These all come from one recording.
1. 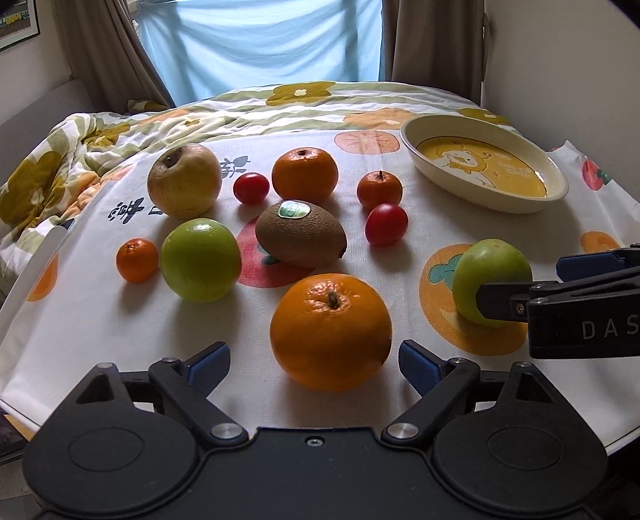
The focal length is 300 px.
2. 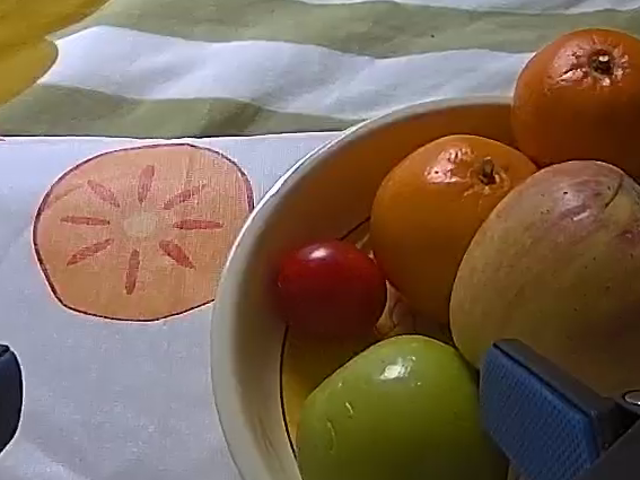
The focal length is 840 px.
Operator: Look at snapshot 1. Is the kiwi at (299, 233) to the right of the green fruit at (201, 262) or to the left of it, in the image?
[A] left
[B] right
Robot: B
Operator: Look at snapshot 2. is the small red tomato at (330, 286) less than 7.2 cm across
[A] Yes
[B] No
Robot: A
